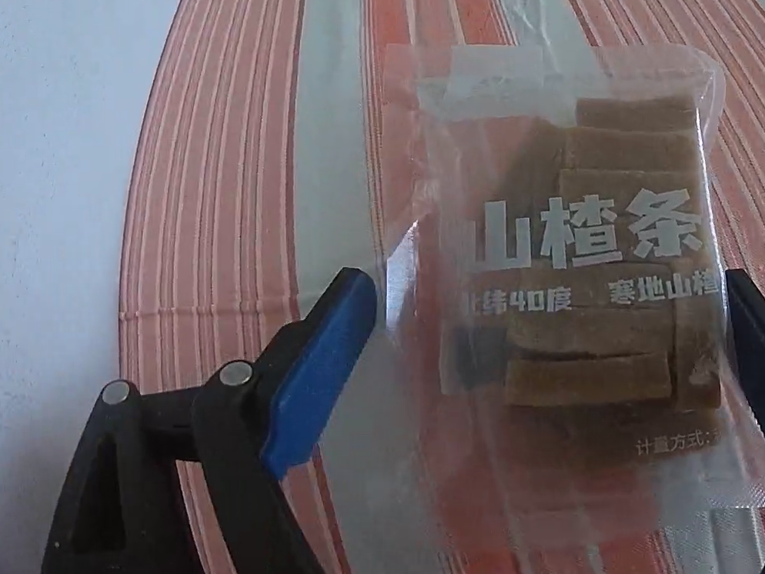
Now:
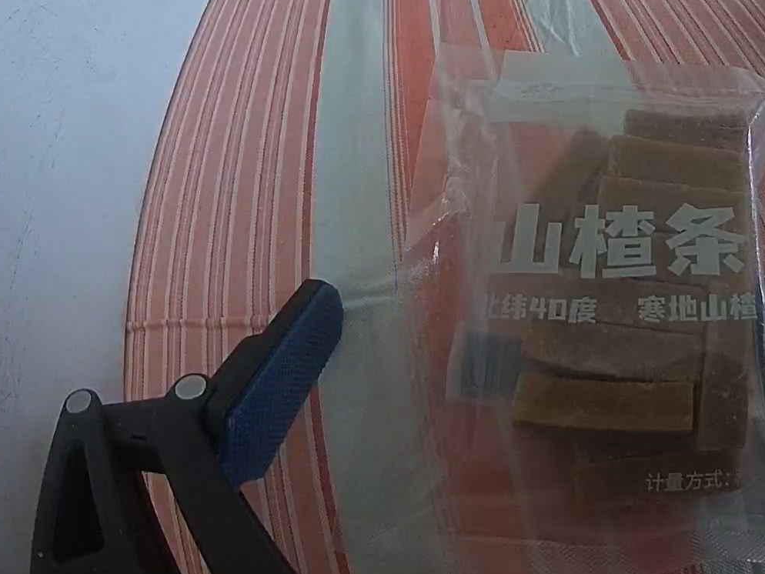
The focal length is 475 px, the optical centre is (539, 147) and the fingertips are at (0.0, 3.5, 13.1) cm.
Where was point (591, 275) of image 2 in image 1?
[562, 265]
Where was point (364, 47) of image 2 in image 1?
[341, 34]
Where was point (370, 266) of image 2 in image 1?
[353, 254]
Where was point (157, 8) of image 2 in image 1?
out of view
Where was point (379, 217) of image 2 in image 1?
[359, 206]
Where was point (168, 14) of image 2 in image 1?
[147, 2]
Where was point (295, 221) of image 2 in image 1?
[279, 209]
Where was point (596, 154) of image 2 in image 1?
[552, 146]
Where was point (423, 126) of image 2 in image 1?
[398, 117]
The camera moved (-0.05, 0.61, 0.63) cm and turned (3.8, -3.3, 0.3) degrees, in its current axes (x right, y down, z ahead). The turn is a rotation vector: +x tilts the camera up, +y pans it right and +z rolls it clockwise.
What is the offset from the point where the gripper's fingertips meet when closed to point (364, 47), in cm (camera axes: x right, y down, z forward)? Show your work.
In image 1: (341, 34)
Lens distortion: too large to triangulate
Depth by eye ≈ 16.6 cm
Right of the camera ≈ -6.5 cm
Down from the camera ≈ -3.8 cm
From the fingertips = (right, down, depth) - fingertips = (-6.5, -3.8, 16.6) - (0.0, 3.5, 13.1) = (-6.5, -7.3, 3.5) cm
Between the fingers? no
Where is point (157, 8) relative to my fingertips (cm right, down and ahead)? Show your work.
In image 1: out of view, so can't triangulate
Depth by eye ≈ 14.6 cm
Right of the camera ≈ -16.2 cm
Down from the camera ≈ -5.9 cm
From the fingertips = (right, down, depth) - fingertips = (-16.2, -5.9, 14.6) - (0.0, 3.5, 13.1) = (-16.2, -9.4, 1.5) cm
Between the fingers? no
